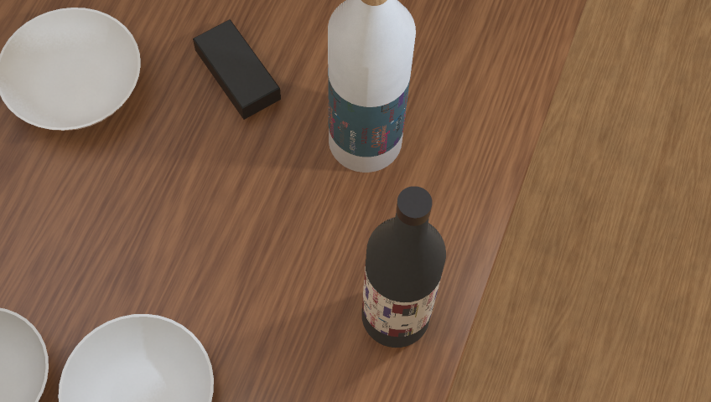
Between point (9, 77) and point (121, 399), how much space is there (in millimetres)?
417

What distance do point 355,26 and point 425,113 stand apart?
0.29 metres

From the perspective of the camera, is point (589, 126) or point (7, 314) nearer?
point (7, 314)

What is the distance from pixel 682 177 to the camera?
2161mm

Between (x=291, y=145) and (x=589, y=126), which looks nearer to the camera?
(x=291, y=145)

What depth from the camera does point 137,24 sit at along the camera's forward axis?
1.33 metres

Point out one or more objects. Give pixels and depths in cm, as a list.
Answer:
- bowl (69,69): 130.1 cm
- block (236,69): 127.6 cm

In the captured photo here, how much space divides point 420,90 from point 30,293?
0.52 m

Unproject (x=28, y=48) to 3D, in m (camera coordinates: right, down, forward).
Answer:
(-0.396, -0.185, 1.292)

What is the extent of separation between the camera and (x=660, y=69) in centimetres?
226.7

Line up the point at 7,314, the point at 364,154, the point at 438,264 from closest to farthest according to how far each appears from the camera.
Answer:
1. the point at 438,264
2. the point at 7,314
3. the point at 364,154

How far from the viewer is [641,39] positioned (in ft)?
7.54

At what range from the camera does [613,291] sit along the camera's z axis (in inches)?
80.92

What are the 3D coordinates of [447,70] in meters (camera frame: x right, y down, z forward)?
(0.113, -0.161, 1.315)

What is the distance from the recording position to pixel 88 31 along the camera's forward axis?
130.6 centimetres

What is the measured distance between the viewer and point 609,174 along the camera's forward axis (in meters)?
2.16

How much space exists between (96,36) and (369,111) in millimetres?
394

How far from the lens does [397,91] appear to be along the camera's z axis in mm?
1105
